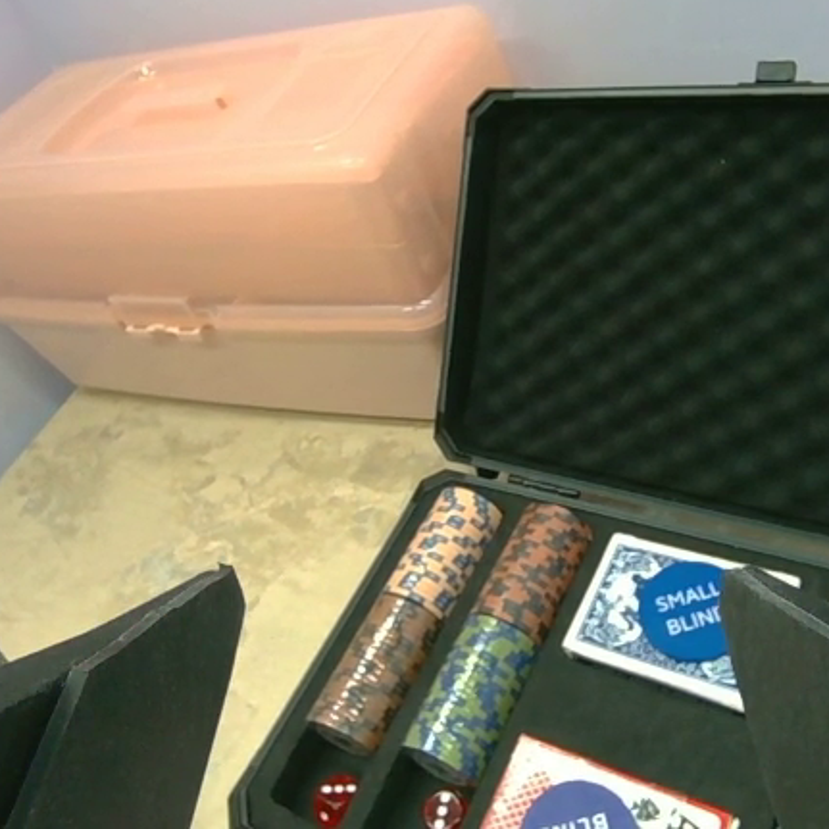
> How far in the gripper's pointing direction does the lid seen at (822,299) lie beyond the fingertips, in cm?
About 23.3 cm, forward only.
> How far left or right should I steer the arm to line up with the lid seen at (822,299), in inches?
Approximately 6.4 in right.
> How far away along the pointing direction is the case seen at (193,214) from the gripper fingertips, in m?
0.355 m or so.
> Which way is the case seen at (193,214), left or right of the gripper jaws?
I'd say left.
